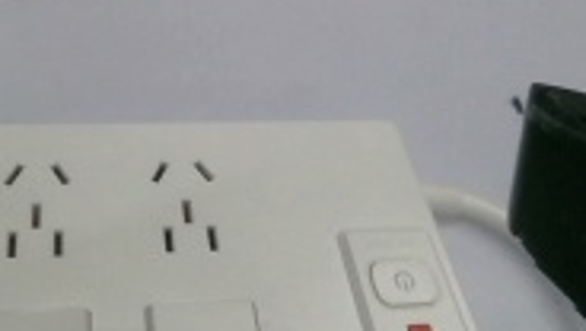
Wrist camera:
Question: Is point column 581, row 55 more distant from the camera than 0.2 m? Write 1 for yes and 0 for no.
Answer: 1

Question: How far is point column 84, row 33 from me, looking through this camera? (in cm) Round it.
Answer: 27

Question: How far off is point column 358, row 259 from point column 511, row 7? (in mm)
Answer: 189

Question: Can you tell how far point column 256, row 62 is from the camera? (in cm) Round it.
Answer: 28

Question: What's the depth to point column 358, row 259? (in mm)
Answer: 209

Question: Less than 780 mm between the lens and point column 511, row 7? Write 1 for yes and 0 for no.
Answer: 1

